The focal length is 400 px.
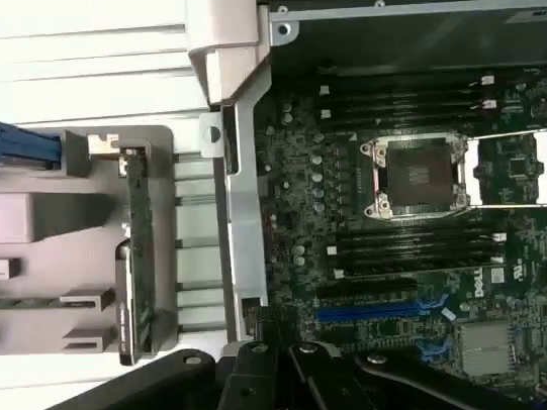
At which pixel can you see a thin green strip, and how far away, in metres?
(17, 302), 0.344 metres

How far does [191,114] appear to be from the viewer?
365 millimetres

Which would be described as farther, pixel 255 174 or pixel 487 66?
pixel 487 66

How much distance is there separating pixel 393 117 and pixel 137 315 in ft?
0.887

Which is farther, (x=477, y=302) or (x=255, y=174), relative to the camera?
(x=477, y=302)

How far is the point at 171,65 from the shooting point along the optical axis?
360mm

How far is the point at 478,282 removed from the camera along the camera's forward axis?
14.49 inches

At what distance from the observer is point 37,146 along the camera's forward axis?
284mm

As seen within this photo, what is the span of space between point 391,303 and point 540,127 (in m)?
0.207

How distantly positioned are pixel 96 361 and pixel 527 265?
406mm

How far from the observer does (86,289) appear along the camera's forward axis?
14.12 inches

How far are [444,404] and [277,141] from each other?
0.284m

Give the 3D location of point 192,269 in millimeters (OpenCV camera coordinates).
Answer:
(-76, 60, 370)

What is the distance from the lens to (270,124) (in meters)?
0.351

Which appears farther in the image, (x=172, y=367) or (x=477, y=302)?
(x=477, y=302)

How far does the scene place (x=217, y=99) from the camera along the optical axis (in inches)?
8.14

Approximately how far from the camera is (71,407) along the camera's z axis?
0.258 ft

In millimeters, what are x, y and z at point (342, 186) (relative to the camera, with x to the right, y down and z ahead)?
(60, -17, 354)
